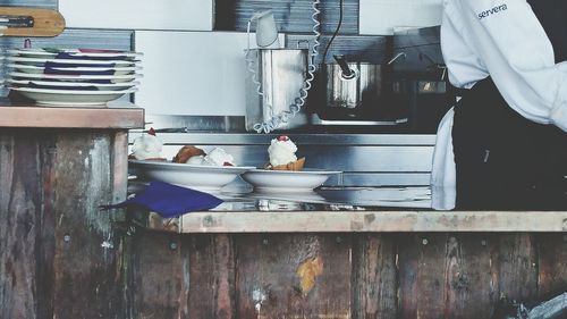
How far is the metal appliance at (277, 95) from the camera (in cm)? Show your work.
Opposite edges: (252, 48), (252, 131)
Physical size ≈ 34.6 cm
Size in the image = 131 - 48 = 83 px
Focal length ≈ 1070 px
Distance from the camera = focal length · physical size / size in the image = 1070 · 34.6 / 83 = 446.0 cm
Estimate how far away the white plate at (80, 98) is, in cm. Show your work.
Opposite edges: (12, 88), (133, 91)
Physical size ≈ 26.6 cm
Size in the image = √((133 - 12)² + (91 - 88)²) = 121 px
Distance from the camera = focal length · physical size / size in the image = 1070 · 26.6 / 121 = 235.2 cm
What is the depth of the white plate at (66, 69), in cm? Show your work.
Opposite edges: (10, 68), (135, 72)
Physical size ≈ 27.5 cm
Size in the image = √((135 - 10)² + (72 - 68)²) = 125 px
Distance from the camera = focal length · physical size / size in the image = 1070 · 27.5 / 125 = 235.4 cm
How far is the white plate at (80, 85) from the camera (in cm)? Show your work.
Opposite edges: (9, 84), (135, 86)
Physical size ≈ 27.7 cm
Size in the image = √((135 - 9)² + (86 - 84)²) = 126 px
Distance from the camera = focal length · physical size / size in the image = 1070 · 27.7 / 126 = 235.2 cm
